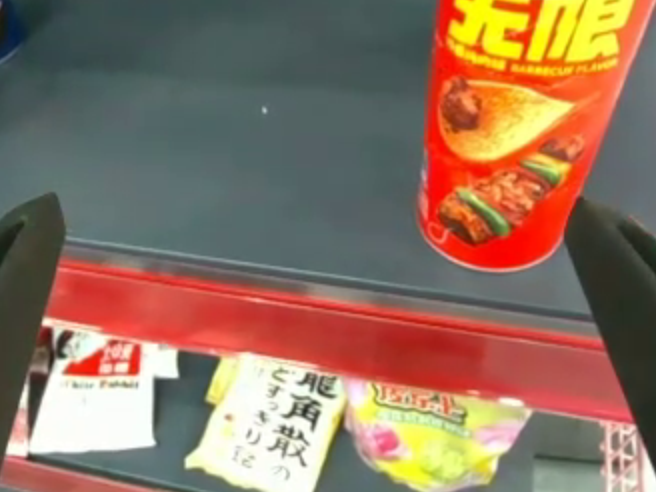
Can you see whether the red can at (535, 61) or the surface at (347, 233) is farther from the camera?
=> the surface at (347, 233)
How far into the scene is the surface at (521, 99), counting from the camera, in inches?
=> around 8.6 inches
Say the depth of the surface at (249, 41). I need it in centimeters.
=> around 41.2 centimeters
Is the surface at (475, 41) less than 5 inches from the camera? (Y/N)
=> N
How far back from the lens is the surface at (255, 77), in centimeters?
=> around 38.9 centimeters
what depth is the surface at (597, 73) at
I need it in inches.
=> around 8.3 inches
